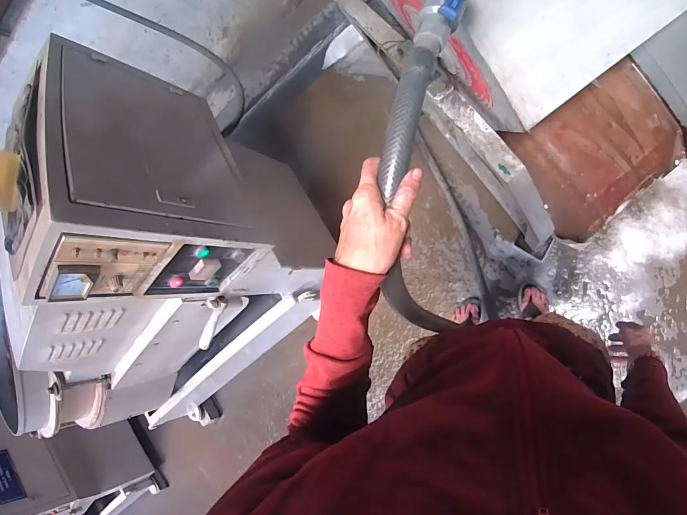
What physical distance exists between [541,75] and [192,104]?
80.3 cm

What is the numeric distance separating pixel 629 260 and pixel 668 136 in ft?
1.43

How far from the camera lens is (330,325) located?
13.64 inches

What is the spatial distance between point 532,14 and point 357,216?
0.42 m

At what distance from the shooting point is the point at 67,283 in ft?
1.70

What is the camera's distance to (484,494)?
17.8cm

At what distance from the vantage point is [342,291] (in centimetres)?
34.0

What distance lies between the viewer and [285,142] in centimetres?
167.0

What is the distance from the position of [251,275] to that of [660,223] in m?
1.27

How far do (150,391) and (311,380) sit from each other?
1.12 metres

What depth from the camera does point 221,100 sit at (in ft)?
5.79

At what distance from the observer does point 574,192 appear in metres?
0.94

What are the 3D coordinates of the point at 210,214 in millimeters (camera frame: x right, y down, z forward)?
(-259, -80, 738)

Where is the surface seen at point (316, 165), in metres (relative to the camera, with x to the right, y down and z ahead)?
(-0.108, -0.349, 1.505)

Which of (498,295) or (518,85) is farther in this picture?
(498,295)

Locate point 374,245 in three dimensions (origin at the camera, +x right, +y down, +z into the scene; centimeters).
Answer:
(2.7, -1.0, 33.8)

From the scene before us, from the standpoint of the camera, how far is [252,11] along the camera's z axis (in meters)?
1.48

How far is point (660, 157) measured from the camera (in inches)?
33.90

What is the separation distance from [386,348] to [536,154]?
35.05 inches
